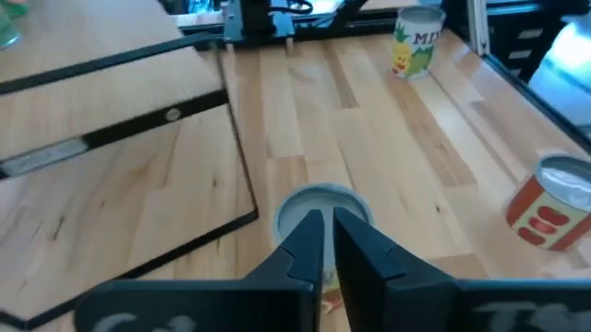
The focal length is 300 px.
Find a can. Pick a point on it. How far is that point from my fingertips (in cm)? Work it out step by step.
Where the fingertips would meet: at (326, 221), depth ≈ 11.0 cm
Can: at (548, 207), depth ≈ 23.5 cm
Forward = object depth - fingertip depth = 23.5 - 11.0 = 12.5 cm
Right of the fingertips ≈ 18.9 cm
Down from the fingertips ≈ 1.1 cm
Straight-line distance = sqrt(forward^2 + right^2 + down^2) = sqrt(12.5^2 + 18.9^2 + 1.1^2) = 22.7 cm
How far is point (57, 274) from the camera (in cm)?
26.1
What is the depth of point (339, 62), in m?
0.491
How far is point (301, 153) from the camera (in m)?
0.353
